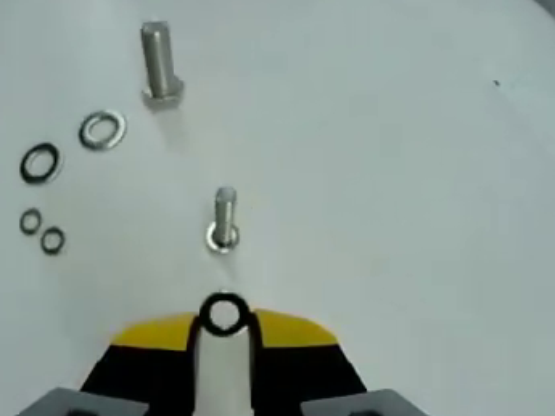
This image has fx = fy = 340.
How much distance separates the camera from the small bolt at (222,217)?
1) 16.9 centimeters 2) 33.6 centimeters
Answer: 1
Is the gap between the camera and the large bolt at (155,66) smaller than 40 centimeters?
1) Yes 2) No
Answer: 1
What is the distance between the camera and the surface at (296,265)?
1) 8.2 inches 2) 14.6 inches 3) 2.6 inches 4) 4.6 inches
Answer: 1
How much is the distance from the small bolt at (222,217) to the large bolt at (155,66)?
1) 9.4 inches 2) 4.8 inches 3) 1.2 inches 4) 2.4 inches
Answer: 2
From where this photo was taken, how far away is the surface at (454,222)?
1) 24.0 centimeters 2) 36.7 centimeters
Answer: 1
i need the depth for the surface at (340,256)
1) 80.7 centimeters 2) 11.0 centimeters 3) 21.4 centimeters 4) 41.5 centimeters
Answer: 3
